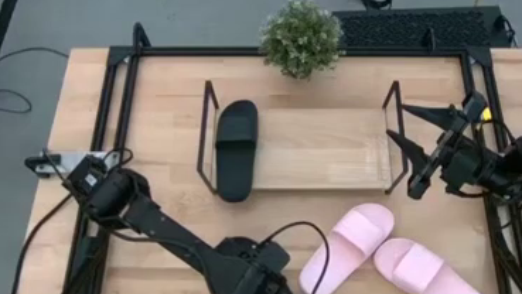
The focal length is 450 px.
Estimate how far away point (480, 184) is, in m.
0.656
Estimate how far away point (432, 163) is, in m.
0.678
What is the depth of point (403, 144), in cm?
67.2
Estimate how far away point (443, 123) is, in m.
0.640
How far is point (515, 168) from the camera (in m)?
0.613
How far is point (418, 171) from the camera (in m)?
0.661
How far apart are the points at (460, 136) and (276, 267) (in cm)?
39.1
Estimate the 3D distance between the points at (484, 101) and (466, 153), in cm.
7.8
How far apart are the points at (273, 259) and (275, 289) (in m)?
0.110
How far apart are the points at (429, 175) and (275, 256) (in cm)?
31.3
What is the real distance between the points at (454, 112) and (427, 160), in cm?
8.5
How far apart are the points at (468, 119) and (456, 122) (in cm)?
1.9
